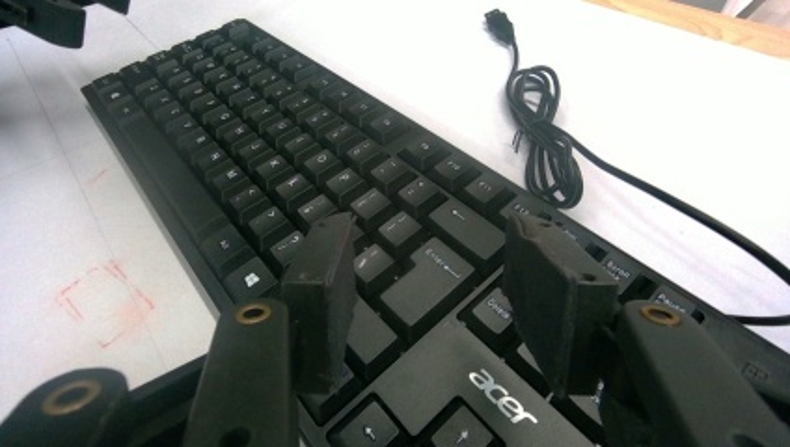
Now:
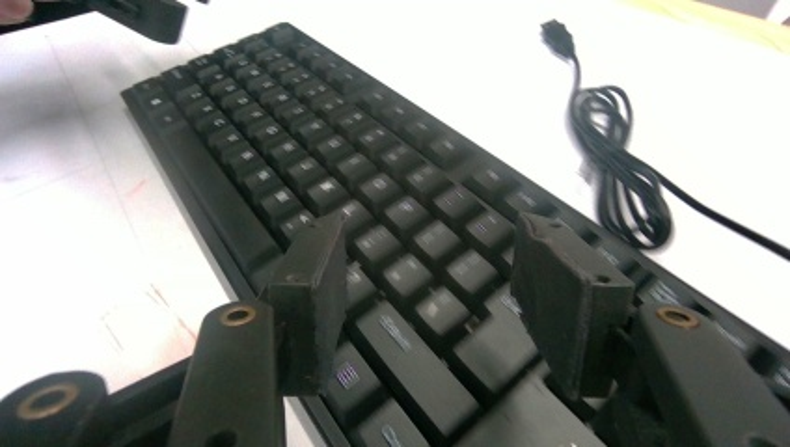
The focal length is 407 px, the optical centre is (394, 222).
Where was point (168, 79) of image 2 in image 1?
[127, 75]
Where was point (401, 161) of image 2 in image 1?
[342, 138]
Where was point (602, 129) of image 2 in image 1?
[533, 105]
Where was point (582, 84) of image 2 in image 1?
[518, 67]
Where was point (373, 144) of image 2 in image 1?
[318, 124]
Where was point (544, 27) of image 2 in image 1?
[487, 16]
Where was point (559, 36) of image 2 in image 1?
[501, 24]
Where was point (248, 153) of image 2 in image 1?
[202, 137]
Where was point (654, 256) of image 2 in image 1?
[568, 211]
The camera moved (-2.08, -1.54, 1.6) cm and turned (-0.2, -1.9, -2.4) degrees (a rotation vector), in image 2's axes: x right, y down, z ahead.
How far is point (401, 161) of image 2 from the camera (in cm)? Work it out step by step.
Match in image 1: (342, 138)
Lens distortion: small
Without the rotation = (342, 138) rotated by (0.2, 1.9, 2.4) degrees = (359, 135)
Parallax in x = 359 − 401 = -42 px
Pixels from centre = 359 − 394 = -35 px
Depth = (focal length × move right − pixels from centre × move ahead) ÷ parallax = (407 × (-2.08) − (-35) × 1.6) ÷ (-42) = (-846.56 − (-56)) ÷ (-42) = -790.56 ÷ (-42) = 18.8 cm
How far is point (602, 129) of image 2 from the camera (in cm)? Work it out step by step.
Match in image 1: (533, 105)
Lens distortion: small
Without the rotation = (533, 105) rotated by (0.2, 1.9, 2.4) degrees = (553, 108)
Parallax in x = 553 − 602 = -49 px
Pixels from centre = 553 − 394 = 159 px
Depth = (focal length × move right − pixels from centre × move ahead) ÷ parallax = (407 × (-2.08) − 159 × 1.6) ÷ (-49) = (-846.56 − 254.4) ÷ (-49) = -1100.96 ÷ (-49) = 22.5 cm
